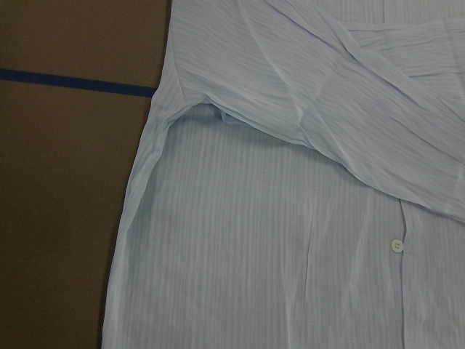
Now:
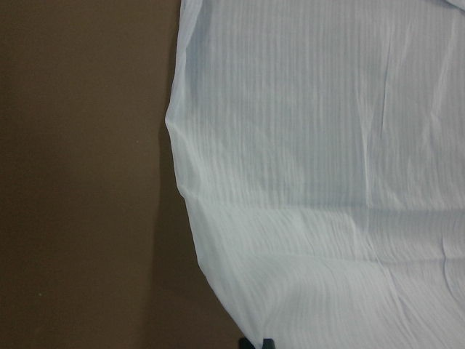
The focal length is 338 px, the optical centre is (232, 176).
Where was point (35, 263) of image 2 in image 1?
out of view
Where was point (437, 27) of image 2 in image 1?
[354, 204]
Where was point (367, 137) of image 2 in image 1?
[291, 307]
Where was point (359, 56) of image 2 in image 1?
[285, 231]
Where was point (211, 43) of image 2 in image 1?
[151, 219]
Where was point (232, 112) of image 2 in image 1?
[166, 284]
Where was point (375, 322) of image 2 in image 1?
out of view
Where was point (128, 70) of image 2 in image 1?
[72, 244]
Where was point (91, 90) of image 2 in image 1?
[34, 263]
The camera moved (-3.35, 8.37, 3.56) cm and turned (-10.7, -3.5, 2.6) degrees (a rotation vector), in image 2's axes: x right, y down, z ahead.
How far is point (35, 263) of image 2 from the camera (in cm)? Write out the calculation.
Match in image 1: out of view, so can't triangulate
Depth by eye ~ 22.9 cm
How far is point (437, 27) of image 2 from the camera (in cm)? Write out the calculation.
Match in image 1: (354, 204)
Lens distortion: small
With the camera's turn undone = (354, 204) rotated by (10.7, 3.5, -2.6) degrees = (378, 134)
Parallax in y = 134 - 27 = 107 px
Pixels from centre = 134 - 176 = -42 px
Depth = (focal length * move down - pixels from centre * move ahead) / parallax = (338 * 8.37 - (-42) * 3.56) / 107 = (2829.06 - (-149.52)) / 107 = 2978.58 / 107 = 27.8 cm
